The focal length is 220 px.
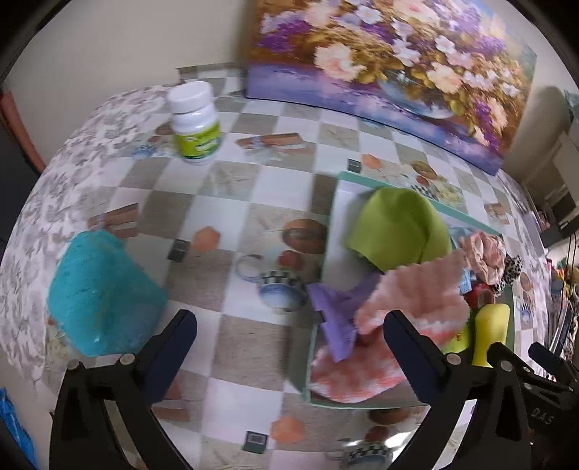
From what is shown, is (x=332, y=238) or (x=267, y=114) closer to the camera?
(x=332, y=238)

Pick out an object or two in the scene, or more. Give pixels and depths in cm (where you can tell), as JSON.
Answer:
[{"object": "tablecloth", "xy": [253, 188], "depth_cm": 25.1}, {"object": "flower painting", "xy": [391, 61]}]

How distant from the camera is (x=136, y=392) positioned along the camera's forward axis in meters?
0.046

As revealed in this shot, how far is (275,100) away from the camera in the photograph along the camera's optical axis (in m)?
0.341

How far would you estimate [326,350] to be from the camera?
0.162 meters

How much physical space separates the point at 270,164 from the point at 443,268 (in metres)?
0.229

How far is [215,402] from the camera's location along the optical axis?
15.5 centimetres

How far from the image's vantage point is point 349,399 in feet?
0.438

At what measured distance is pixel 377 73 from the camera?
27.2 cm

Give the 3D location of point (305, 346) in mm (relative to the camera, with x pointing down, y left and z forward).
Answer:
(88, -15, 185)

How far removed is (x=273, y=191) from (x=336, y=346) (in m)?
0.181

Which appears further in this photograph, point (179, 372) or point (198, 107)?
point (198, 107)

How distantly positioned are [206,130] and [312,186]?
0.144 m

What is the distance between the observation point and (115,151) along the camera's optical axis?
0.888 ft

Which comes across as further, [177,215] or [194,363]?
[177,215]

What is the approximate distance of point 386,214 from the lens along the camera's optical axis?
0.216 metres

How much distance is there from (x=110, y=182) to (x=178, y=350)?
305mm

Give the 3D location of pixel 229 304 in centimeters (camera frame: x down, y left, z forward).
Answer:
(5.2, 5.5, 19.5)
